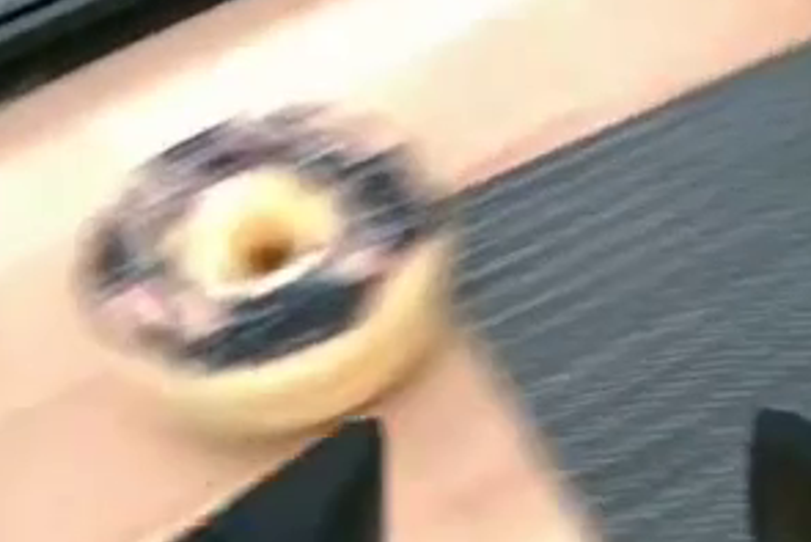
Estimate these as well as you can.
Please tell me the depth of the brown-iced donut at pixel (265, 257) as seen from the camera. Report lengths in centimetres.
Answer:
Roughly 19.4 cm.
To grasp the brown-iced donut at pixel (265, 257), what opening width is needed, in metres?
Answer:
Roughly 0.075 m.
